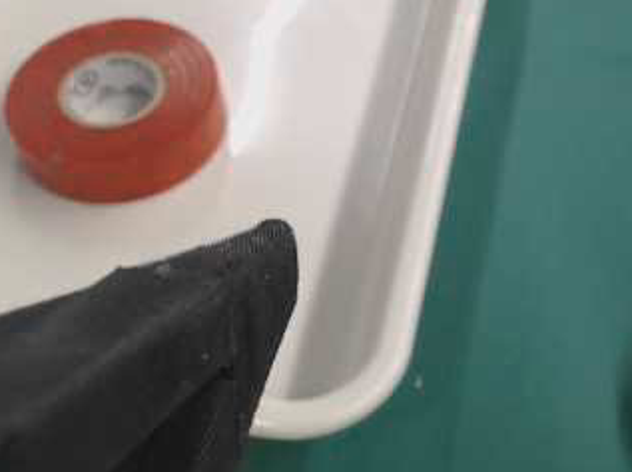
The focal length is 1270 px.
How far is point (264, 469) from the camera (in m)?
0.374
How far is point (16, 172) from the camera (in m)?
0.442
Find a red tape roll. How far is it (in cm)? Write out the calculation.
Position in the image: (114, 106)
Endpoints: (11, 132), (220, 90)
Size in the image = √((220 - 11)² + (132 - 90)²) = 213 px
Physical size ≈ 7.1 cm
Depth = focal length · physical size / size in the image = 1270 · 7.1 / 213 = 42.3 cm
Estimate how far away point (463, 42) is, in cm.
43.2
